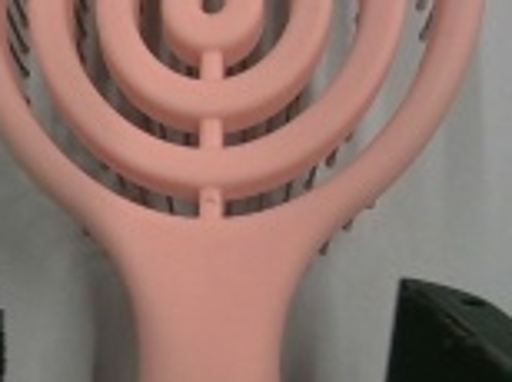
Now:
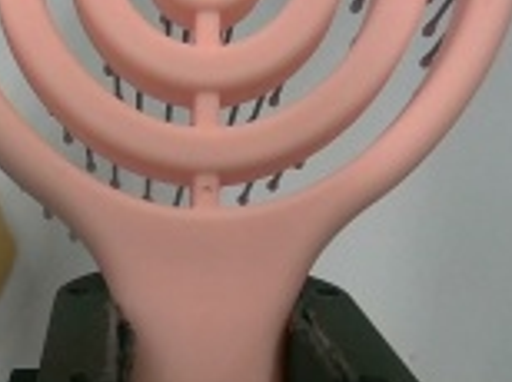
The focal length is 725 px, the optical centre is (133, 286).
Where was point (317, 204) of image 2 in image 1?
moved
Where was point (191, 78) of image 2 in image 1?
moved
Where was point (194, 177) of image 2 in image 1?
moved
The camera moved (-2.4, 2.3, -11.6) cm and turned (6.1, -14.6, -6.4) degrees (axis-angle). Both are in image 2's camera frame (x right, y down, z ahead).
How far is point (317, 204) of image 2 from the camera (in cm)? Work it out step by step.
Same point in image 1: it moved, so can't triangulate
Depth ≈ 7.8 cm
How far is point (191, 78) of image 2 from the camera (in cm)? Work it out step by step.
Same point in image 1: it moved, so can't triangulate
Depth ≈ 7.7 cm
